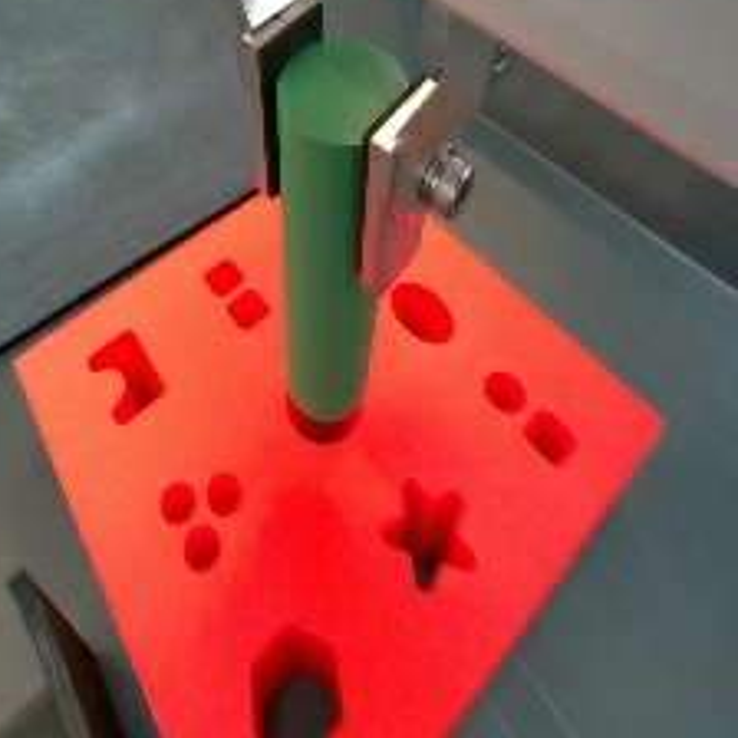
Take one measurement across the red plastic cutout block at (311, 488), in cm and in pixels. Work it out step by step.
Real size ≈ 23.0 cm
Edge pixels: (98, 303), (501, 653)
Size in the image = sqrt((501 - 98)^2 + (653 - 303)^2) = 534 px
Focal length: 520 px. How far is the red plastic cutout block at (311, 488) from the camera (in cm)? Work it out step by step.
Depth = focal length * real size / size in the image = 520 * 23.0 / 534 = 22.4 cm
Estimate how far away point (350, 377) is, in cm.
17.3
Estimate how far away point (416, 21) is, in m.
0.473
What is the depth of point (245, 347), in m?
0.264
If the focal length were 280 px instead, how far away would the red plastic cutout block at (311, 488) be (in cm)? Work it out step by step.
Depth = focal length * real size / size in the image = 280 * 23.0 / 534 = 12.1 cm
